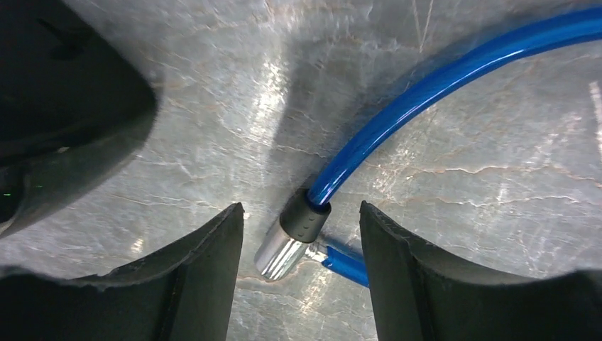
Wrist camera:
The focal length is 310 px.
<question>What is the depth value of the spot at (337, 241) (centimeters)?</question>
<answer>around 20 cm</answer>
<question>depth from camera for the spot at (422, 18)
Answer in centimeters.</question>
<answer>around 13 cm</answer>
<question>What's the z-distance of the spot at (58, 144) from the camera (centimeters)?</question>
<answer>around 13 cm</answer>
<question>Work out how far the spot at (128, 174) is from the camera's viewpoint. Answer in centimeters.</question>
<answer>around 19 cm</answer>
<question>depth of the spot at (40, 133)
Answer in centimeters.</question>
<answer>around 12 cm</answer>
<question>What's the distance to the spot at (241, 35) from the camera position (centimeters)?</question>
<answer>around 14 cm</answer>
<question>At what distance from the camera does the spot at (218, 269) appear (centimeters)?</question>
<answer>around 10 cm</answer>
